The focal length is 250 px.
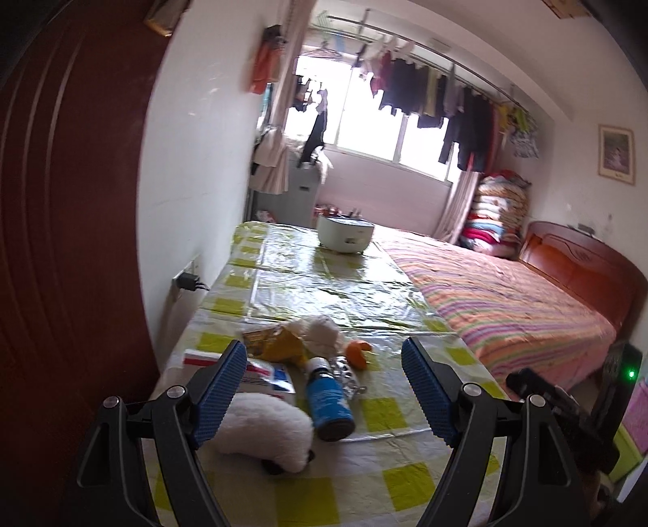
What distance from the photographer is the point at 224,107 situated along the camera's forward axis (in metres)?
0.75

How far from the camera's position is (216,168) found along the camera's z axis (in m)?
0.90

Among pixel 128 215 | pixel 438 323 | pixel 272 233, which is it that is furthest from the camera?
pixel 272 233

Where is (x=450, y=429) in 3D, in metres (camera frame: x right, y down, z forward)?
(0.042, 0.051, 0.063)

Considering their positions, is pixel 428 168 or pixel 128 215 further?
pixel 428 168

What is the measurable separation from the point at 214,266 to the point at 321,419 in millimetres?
1111

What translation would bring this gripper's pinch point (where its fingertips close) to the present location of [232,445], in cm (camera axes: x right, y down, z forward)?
(-8.2, 11.8, 4.4)

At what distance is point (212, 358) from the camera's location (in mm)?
243

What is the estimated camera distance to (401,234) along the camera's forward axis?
1578mm

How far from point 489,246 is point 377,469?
2.89m

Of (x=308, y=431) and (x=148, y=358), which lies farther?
(x=148, y=358)

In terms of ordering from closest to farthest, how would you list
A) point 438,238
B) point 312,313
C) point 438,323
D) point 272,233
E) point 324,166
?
point 312,313
point 438,323
point 272,233
point 324,166
point 438,238

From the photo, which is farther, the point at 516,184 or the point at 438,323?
the point at 516,184

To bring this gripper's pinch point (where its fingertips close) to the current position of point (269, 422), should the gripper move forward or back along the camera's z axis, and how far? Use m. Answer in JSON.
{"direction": "forward", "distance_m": 0.062}

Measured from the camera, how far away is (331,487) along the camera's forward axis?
0.575 ft

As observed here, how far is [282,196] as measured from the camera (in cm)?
219.8

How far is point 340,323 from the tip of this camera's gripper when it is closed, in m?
0.34

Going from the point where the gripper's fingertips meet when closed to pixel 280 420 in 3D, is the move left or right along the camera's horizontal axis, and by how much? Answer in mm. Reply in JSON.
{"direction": "left", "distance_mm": 39}

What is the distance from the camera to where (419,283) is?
825mm

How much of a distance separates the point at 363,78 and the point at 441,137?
1.28 metres

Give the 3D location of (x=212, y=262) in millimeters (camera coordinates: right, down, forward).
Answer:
(-536, -64, 1113)

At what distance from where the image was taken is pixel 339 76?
85.19 inches

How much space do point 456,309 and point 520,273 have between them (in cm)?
152.3

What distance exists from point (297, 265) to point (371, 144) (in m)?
2.52

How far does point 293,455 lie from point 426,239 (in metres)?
1.68

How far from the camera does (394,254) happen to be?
110.0 centimetres

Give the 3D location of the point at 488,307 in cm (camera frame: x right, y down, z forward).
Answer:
(54.6, 10.5, 68.9)
